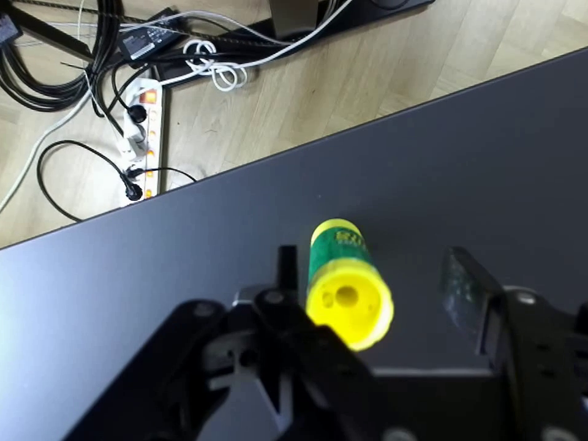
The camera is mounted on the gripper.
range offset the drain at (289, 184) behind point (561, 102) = No drain visible.
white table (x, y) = Not in the image.
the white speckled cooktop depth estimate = No white speckled cooktop in view.
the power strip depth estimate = 113.7 cm.
